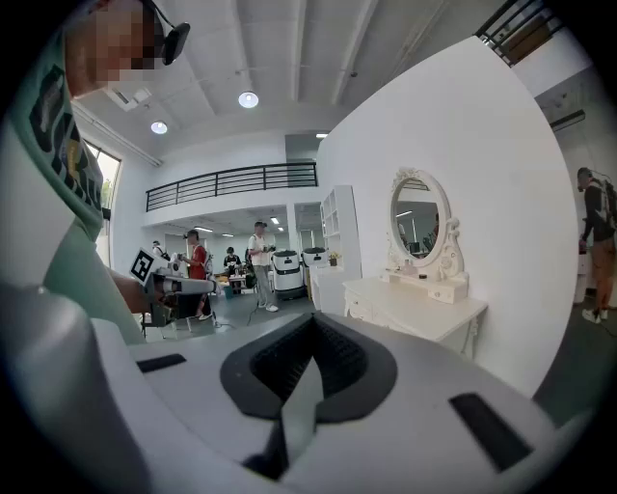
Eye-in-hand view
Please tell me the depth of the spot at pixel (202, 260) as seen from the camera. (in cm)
222.9 centimeters
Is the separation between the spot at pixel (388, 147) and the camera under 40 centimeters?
no
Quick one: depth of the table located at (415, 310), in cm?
57.6 centimeters
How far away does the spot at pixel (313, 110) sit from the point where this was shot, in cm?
405.2 centimeters
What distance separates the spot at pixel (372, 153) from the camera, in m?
1.305 meters
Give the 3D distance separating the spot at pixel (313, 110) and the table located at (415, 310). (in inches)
238.2 inches
